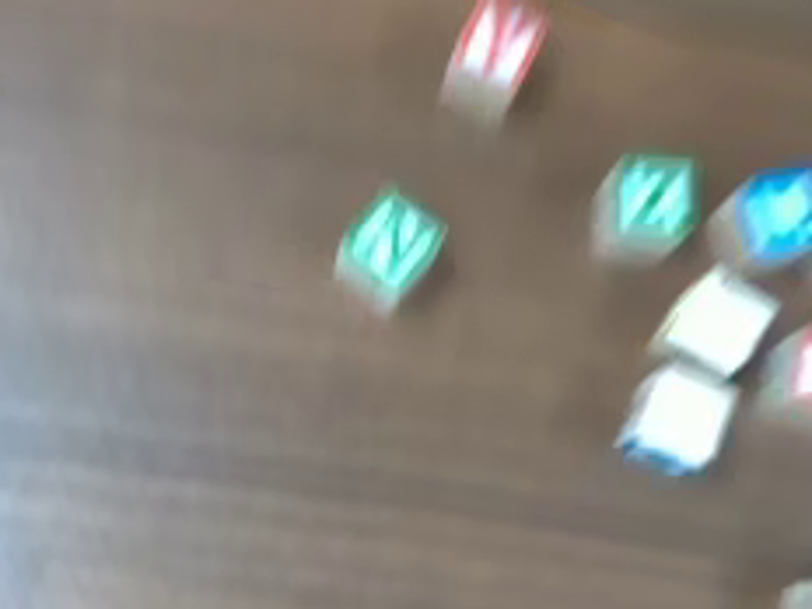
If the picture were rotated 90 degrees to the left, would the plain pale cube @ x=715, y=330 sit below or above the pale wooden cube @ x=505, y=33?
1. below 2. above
2
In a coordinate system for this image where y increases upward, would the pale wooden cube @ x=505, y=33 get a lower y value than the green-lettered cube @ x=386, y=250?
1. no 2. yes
1
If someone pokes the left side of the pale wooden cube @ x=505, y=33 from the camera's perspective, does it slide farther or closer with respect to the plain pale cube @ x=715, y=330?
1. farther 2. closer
2
